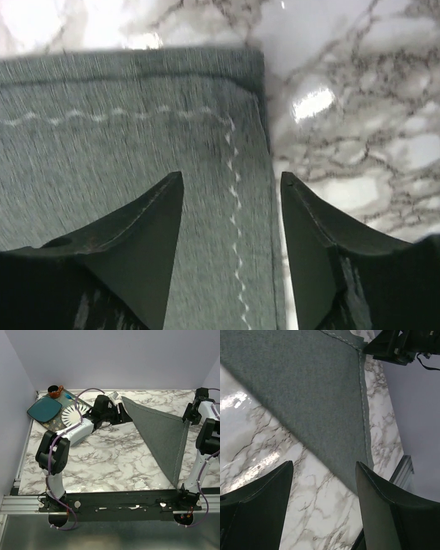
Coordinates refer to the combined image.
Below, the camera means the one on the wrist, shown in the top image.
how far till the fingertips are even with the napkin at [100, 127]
32 mm
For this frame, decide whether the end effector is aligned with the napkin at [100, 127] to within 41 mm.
no
